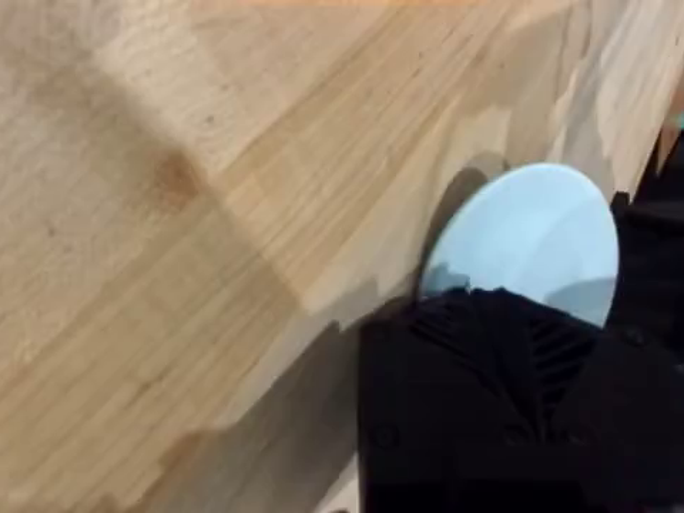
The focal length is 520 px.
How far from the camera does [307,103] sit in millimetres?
131

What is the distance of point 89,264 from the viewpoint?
94 millimetres

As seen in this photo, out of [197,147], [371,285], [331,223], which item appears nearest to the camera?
[197,147]

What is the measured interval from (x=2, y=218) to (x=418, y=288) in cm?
13.3

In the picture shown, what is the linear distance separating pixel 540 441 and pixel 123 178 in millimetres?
108

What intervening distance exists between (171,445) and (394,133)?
109 mm

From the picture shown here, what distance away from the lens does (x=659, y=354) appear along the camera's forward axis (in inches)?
5.94

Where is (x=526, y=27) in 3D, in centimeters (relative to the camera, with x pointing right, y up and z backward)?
(8.3, 10.2, -23.2)

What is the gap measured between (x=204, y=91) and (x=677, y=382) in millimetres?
143

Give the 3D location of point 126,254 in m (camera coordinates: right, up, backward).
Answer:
(-0.041, 0.000, -0.099)

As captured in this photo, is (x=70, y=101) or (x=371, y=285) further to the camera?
(x=371, y=285)

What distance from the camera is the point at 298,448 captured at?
0.15m

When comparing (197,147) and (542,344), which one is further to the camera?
(542,344)

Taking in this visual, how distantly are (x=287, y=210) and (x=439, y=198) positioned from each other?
7.3cm

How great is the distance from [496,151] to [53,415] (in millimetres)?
198

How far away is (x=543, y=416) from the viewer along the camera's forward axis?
132 millimetres

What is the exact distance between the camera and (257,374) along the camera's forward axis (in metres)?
0.13

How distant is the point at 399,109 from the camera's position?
164 millimetres

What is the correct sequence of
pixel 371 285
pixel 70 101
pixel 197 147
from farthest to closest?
1. pixel 371 285
2. pixel 197 147
3. pixel 70 101

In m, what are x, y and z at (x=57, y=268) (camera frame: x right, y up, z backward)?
(-0.049, -0.002, -0.090)

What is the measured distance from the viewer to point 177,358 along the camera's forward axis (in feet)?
0.37

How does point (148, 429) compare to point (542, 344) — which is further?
point (542, 344)

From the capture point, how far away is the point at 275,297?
134 mm
